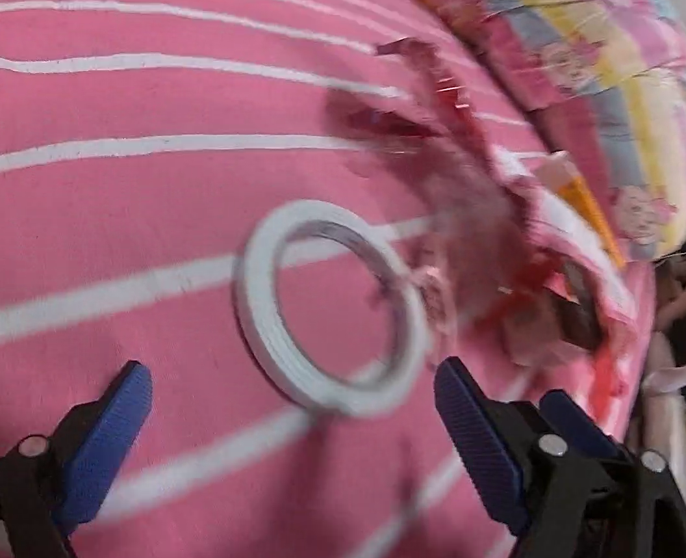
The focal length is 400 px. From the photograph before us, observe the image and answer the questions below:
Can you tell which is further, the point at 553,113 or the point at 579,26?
the point at 553,113

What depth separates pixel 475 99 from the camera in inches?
19.97

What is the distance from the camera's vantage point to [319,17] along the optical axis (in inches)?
13.18

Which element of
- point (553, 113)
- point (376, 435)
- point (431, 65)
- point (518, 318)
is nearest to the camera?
point (376, 435)

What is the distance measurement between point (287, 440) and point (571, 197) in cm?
38.6

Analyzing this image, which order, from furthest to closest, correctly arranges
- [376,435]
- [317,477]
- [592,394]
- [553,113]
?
[553,113] → [592,394] → [376,435] → [317,477]

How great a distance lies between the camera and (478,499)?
17.9 cm

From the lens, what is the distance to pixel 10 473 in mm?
52

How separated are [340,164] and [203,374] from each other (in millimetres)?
150

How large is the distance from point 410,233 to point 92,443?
208mm

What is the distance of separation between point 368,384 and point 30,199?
157mm

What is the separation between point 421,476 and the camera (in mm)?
166

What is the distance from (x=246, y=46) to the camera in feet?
0.769

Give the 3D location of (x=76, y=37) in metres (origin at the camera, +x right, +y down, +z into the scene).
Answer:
(-0.140, -0.131, 0.151)

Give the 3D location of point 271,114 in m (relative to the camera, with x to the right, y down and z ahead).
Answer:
(-0.040, -0.095, 0.214)

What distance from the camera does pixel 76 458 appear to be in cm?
6.4

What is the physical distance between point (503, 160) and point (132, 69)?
0.216m

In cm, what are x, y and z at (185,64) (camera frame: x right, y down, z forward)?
(-8.7, -12.2, 19.1)

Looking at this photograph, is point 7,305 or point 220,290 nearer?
point 7,305

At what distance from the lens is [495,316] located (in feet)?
0.818

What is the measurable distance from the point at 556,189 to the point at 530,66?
32.9 cm

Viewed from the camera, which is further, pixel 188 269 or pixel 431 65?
pixel 431 65

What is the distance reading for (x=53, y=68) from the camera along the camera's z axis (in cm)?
13.5
